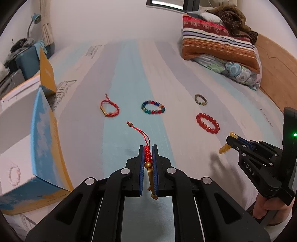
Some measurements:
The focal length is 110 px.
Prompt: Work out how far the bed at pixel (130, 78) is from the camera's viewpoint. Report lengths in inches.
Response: about 17.9 inches

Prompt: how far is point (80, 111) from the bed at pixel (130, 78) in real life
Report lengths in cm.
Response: about 25.4 centimeters

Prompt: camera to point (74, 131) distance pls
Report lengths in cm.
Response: about 24.8 centimeters

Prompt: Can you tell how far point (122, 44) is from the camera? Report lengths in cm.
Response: about 81.2 centimeters

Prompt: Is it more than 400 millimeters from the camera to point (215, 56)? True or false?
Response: true

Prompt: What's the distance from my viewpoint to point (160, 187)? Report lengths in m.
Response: about 0.068 meters

